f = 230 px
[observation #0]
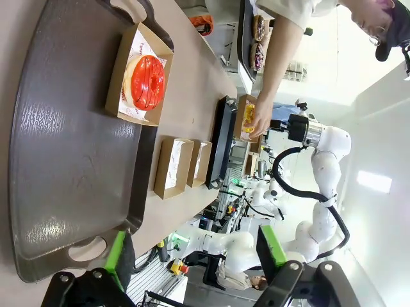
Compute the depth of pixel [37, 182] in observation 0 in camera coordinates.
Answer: 0.23 m
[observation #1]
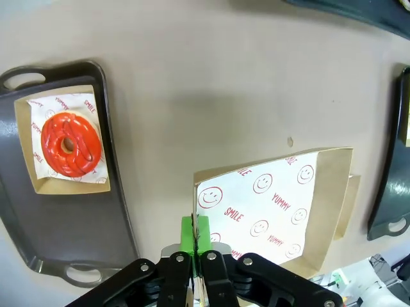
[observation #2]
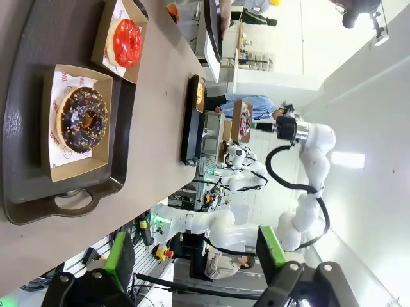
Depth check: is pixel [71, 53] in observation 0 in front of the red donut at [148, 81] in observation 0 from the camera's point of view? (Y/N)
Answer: Y
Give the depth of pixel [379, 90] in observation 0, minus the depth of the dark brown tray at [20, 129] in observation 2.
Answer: 2.56 m
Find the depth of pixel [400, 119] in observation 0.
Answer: 2.07 m
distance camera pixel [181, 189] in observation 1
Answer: 0.36 m
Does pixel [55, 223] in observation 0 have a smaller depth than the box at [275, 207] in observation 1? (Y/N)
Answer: N
